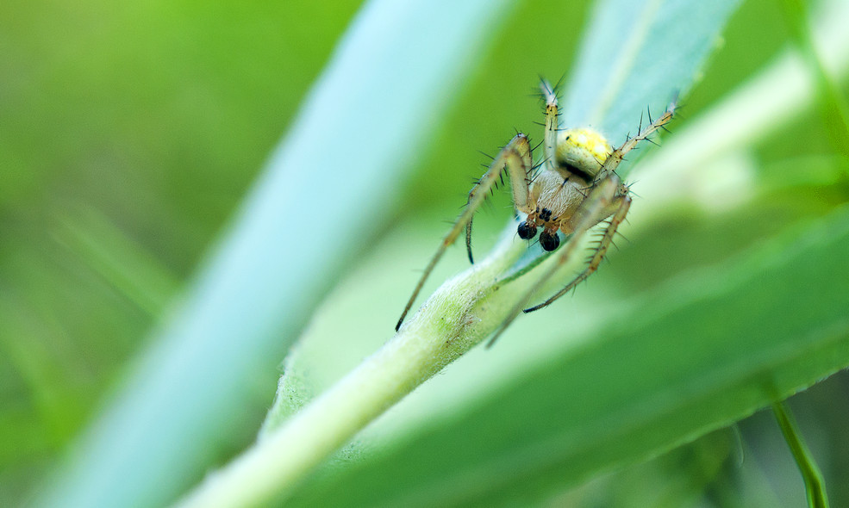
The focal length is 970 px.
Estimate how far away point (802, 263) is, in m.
0.019
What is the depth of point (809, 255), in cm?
1.9
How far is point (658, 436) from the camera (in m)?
0.019
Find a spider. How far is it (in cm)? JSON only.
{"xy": [555, 195], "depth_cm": 3.1}
